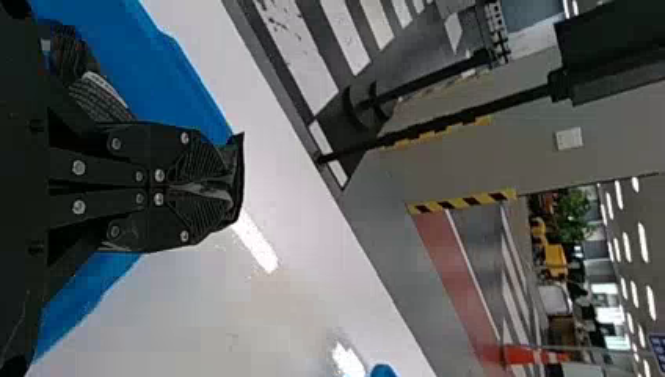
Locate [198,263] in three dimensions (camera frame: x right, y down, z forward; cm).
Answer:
(-13.3, 7.5, 33.5)

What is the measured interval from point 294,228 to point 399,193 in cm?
232.5

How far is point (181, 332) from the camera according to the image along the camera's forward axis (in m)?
0.31

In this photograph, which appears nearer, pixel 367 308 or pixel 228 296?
pixel 228 296

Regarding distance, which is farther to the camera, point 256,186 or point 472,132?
point 472,132

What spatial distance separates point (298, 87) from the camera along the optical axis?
1.88m

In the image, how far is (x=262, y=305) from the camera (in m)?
0.39

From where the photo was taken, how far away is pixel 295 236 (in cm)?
45.6

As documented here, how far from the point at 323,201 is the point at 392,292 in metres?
2.06

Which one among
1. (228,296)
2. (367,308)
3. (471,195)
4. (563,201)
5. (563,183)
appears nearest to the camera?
(228,296)

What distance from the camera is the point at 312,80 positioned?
6.589 feet

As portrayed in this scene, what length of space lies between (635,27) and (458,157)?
126.7 centimetres

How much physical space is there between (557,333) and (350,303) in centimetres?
993.4

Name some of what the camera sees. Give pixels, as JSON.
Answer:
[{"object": "black packet", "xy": [239, 148]}]

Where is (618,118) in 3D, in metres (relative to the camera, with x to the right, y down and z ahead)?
(1.590, -0.382, 1.869)

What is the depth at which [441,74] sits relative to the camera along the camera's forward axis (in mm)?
2141

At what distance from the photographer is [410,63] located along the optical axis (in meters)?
3.68

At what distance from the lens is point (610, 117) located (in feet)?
6.17
